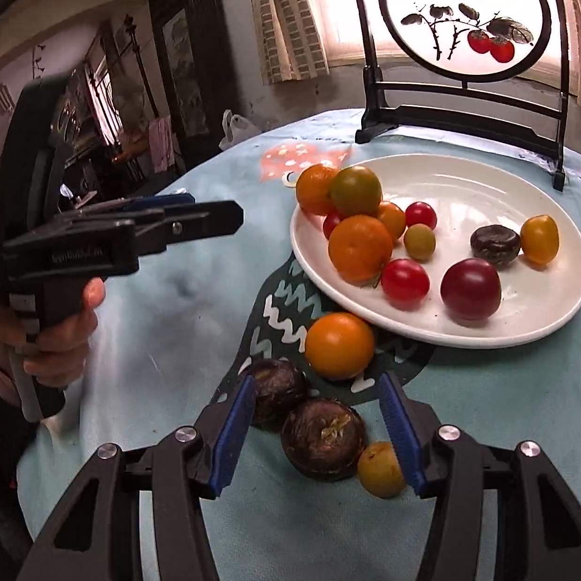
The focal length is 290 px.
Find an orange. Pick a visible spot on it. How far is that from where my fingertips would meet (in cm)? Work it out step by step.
Where the fingertips would meet: pixel (321, 384), depth: about 12.9 cm
Orange: pixel (339, 343), depth: about 14.9 cm
Ahead = object depth - fingertip depth = 14.9 - 12.9 = 2.0 cm
Right of the fingertips: about 1.0 cm
Down from the fingertips: about -1.7 cm
Total distance = sqrt(ahead^2 + right^2 + down^2) = sqrt(2.0^2 + 1.0^2 + (-1.7)^2) = 2.8 cm
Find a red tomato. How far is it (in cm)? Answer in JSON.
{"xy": [469, 288], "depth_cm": 14.9}
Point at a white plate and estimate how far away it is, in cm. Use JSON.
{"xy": [469, 195], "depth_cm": 26.3}
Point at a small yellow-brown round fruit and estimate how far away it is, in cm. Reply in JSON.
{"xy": [378, 469], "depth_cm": 10.7}
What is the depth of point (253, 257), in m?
0.262
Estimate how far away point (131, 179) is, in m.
2.665
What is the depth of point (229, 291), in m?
0.236
